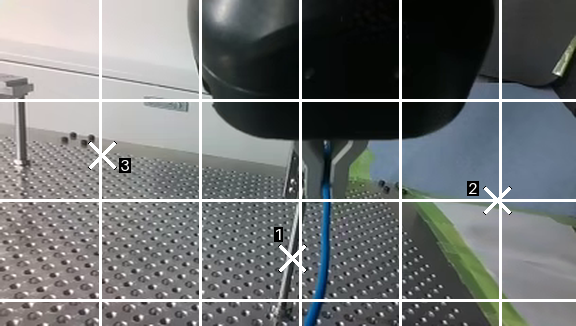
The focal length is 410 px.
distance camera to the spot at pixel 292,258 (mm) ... 334
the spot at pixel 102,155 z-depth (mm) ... 621
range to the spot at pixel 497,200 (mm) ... 859
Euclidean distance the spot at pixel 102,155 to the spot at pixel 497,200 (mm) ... 754
